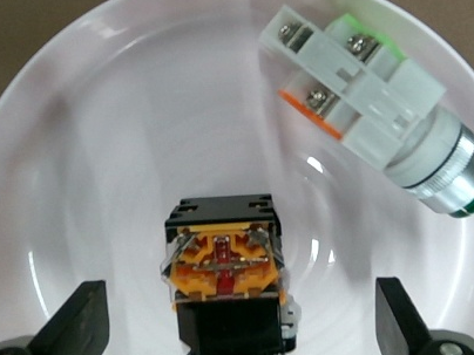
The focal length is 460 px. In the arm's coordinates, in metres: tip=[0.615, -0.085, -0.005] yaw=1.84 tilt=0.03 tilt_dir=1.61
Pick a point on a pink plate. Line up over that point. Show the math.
Pink plate: pixel (105, 156)
Spot straight below the gripper: (241, 286)
Gap right in the image ~ -0.046 m
Gap up in the image ~ 0.049 m
Image right, in the arm's axes = (cos(yaw), sin(yaw)) = (cos(1.84), sin(1.84)) = (-0.266, 0.964)
Image up, in the arm's axes = (-sin(yaw), cos(yaw)) = (-0.964, -0.266)
Move = gap right * image right + gap up * image up = -0.046 * (-0.266, 0.964) + 0.049 * (-0.964, -0.266) = (-0.035, -0.057) m
Target = tip + move = (0.615, -0.085) + (-0.035, -0.057) = (0.580, -0.142) m
Distance to move = sqrt((-0.035)**2 + (-0.057)**2) = 0.067 m
Lined up to begin with (within 0.02 m)? 0.067 >= 0.02, so no
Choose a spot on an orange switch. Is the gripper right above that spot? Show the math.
Orange switch: pixel (225, 279)
Spot straight below the gripper: (241, 286)
Gap right in the image ~ -0.003 m
Gap up in the image ~ 0.018 m
Image right, in the arm's axes = (cos(yaw), sin(yaw)) = (cos(1.84), sin(1.84)) = (-0.266, 0.964)
Image up, in the arm's axes = (-sin(yaw), cos(yaw)) = (-0.964, -0.266)
Move = gap right * image right + gap up * image up = -0.003 * (-0.266, 0.964) + 0.018 * (-0.964, -0.266) = (-0.017, -0.008) m
Target = tip + move = (0.615, -0.085) + (-0.017, -0.008) = (0.598, -0.093) m
Distance to move = sqrt((-0.017)**2 + (-0.008)**2) = 0.019 m
Lined up (within 0.02 m)? 0.019 < 0.02, so yes
